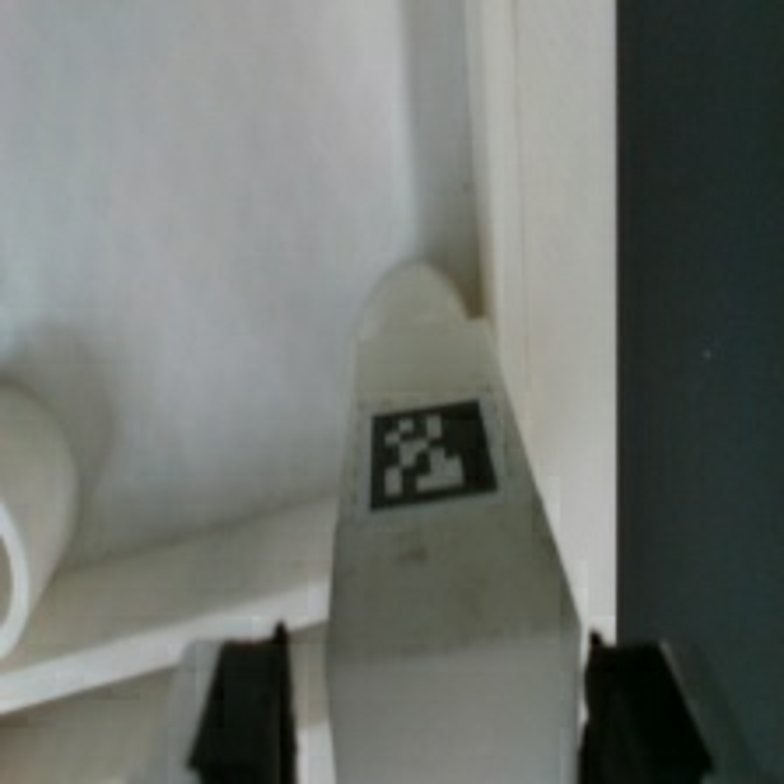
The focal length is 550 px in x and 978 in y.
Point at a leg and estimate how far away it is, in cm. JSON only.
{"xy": [428, 456], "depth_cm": 9.4}
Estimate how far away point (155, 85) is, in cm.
14.1
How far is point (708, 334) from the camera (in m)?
0.16
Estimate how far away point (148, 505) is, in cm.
16.7
